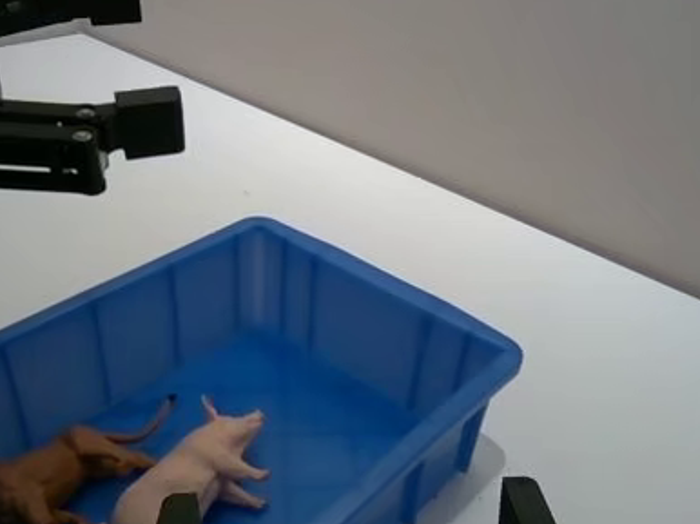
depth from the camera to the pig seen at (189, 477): 304 mm
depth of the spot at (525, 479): 169 mm
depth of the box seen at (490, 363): 340 mm
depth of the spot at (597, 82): 530 mm
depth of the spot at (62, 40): 882 mm
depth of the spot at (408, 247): 549 mm
